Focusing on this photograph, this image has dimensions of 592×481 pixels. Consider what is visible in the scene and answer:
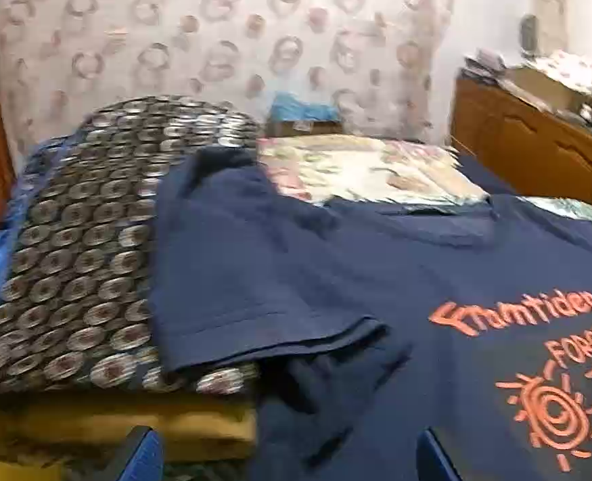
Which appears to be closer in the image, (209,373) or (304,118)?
(209,373)

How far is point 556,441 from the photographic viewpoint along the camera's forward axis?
0.639ft

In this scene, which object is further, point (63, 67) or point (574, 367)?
point (63, 67)

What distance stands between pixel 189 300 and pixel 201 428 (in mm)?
62

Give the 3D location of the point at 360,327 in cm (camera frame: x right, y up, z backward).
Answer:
(4.0, -5.4, -25.3)

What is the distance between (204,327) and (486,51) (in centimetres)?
227.5

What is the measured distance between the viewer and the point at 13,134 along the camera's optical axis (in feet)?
5.753

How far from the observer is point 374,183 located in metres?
1.170

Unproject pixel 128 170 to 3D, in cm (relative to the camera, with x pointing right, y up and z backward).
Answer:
(-11.5, 5.3, -27.3)

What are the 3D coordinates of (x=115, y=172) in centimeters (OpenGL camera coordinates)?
(-12.5, 5.3, -27.3)

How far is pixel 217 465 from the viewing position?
0.182 meters

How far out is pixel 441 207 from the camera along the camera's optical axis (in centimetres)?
43.4

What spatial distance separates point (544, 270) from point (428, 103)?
2049 millimetres

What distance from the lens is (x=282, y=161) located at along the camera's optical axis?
1.266m

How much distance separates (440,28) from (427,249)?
2066 mm

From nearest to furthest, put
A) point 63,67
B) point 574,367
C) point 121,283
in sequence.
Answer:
point 121,283 < point 574,367 < point 63,67

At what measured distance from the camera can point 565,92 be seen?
148.3 cm

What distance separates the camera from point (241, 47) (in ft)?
6.098

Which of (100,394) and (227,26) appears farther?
(227,26)

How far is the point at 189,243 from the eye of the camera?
0.225m

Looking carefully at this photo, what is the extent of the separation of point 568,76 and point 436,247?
6.084ft

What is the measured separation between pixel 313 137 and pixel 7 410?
1423mm

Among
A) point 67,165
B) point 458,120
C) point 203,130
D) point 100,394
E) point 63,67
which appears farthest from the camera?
point 458,120
